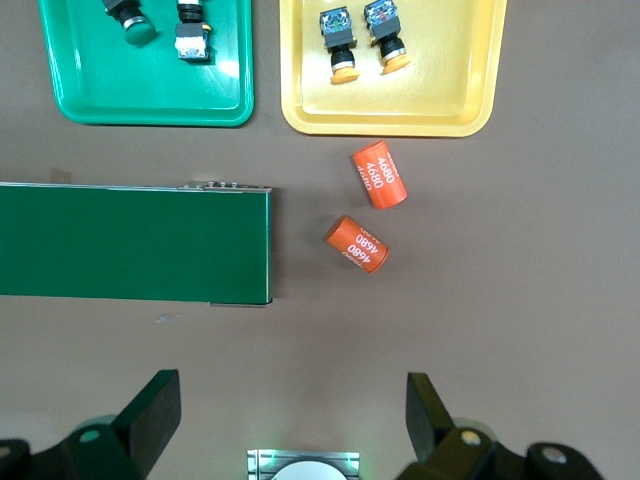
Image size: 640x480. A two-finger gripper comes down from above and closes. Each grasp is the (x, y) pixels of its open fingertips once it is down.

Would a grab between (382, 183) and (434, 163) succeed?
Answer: No

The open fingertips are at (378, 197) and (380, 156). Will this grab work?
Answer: No

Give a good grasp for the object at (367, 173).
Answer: [[356, 185], [400, 163]]

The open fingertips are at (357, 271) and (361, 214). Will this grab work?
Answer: Yes

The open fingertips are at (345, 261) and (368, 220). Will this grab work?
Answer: Yes

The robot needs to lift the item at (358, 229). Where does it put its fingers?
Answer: [[342, 258], [371, 224]]

